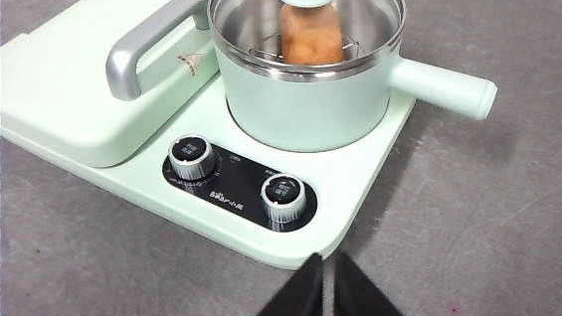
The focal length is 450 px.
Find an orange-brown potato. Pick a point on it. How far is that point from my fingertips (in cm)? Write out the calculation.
Where the fingertips would meet: at (330, 266), depth: about 12.3 cm
Orange-brown potato: at (310, 31), depth: about 35.5 cm
Forward = object depth - fingertip depth = 35.5 - 12.3 = 23.2 cm
Right of the fingertips: about -1.3 cm
Down from the fingertips: about -13.1 cm
Straight-line distance = sqrt(forward^2 + right^2 + down^2) = sqrt(23.2^2 + (-1.3)^2 + (-13.1)^2) = 26.7 cm
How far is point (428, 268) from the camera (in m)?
0.378
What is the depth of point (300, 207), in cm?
33.6
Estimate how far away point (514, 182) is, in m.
0.437
